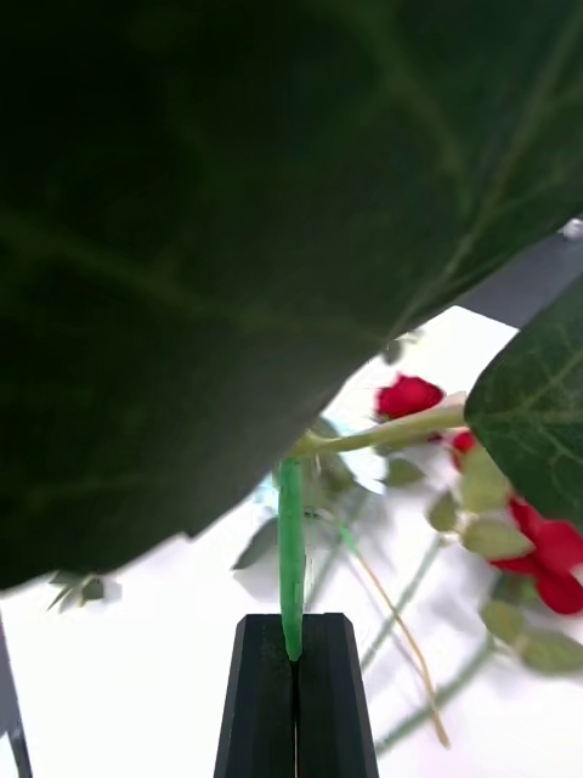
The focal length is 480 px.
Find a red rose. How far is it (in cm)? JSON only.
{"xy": [406, 395], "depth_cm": 51.8}
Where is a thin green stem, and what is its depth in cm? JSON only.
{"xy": [486, 649], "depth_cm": 39.7}
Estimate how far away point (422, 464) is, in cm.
53.2
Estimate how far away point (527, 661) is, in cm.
38.1
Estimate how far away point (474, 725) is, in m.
0.369
